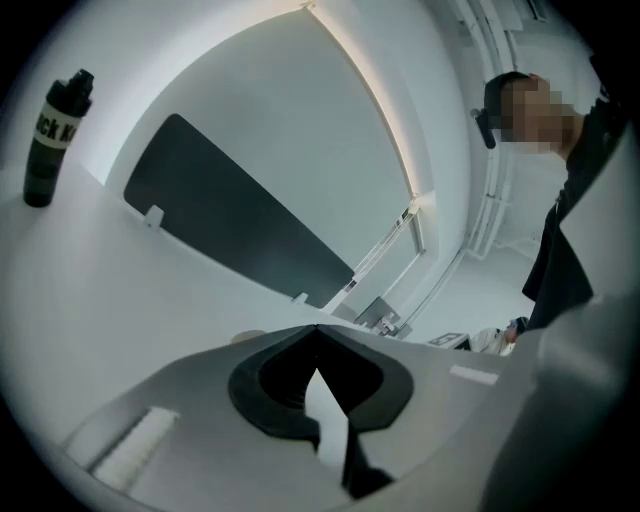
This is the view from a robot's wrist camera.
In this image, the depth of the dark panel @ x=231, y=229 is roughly 36 cm.
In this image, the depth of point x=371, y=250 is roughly 100 cm.
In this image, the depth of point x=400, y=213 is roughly 98 cm.
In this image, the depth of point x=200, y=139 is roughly 23 cm.
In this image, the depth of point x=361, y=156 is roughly 63 cm.
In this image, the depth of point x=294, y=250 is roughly 47 cm.
